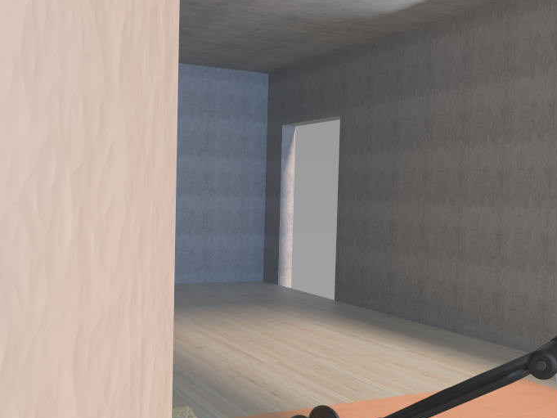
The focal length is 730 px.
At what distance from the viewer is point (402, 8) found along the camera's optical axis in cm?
618

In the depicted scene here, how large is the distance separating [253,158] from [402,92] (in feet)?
10.1

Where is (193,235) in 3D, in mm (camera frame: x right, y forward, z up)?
(-1087, 9345, -338)

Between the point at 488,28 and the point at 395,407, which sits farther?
the point at 488,28

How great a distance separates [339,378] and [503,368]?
8.29 feet

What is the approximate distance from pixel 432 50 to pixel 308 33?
4.32ft

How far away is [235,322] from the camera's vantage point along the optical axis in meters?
6.51

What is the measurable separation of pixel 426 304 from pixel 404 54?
241cm

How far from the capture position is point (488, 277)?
232 inches

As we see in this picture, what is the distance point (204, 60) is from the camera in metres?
8.98

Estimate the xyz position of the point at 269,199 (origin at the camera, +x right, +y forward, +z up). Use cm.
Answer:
(-12, 965, 13)

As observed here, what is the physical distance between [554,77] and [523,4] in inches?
27.5

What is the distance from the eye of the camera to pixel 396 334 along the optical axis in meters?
6.08

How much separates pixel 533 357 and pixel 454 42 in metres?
4.85

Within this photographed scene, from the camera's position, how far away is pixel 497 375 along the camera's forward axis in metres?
2.05

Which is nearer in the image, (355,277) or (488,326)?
(488,326)

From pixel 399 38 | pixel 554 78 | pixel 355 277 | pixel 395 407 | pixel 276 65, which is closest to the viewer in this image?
pixel 395 407

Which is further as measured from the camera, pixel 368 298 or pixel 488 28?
pixel 368 298

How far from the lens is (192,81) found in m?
9.28

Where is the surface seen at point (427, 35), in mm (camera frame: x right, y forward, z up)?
(1372, 6697, 1596)

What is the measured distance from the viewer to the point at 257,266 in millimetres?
9746

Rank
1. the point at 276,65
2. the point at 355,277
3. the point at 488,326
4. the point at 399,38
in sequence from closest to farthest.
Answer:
1. the point at 488,326
2. the point at 399,38
3. the point at 355,277
4. the point at 276,65

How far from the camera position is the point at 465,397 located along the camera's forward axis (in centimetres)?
210
